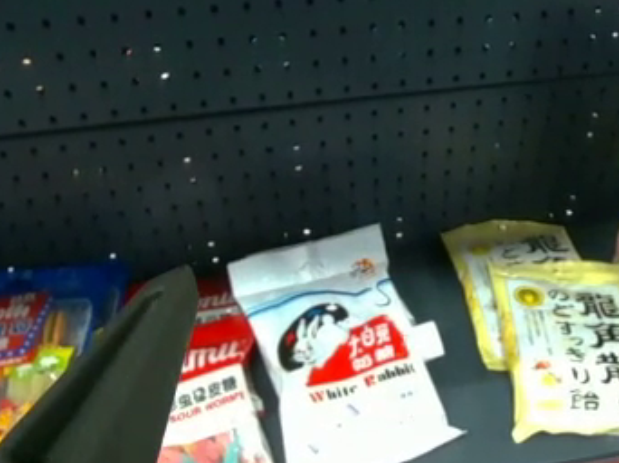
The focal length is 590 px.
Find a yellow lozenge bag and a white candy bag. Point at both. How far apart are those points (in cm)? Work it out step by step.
Yellow lozenge bag: at (589, 387), depth ≈ 48.6 cm
White candy bag: at (362, 415), depth ≈ 46.2 cm
Offset across the image ≈ 18.5 cm
Depth offset = 48.6 - 46.2 = 2.4 cm
Straight-line distance = sqrt(offset across the image^2 + depth offset^2) = sqrt(18.5^2 + 2.4^2) = 18.7 cm
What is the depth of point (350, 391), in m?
0.470
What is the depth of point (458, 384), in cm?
51.6
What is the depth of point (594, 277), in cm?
57.6
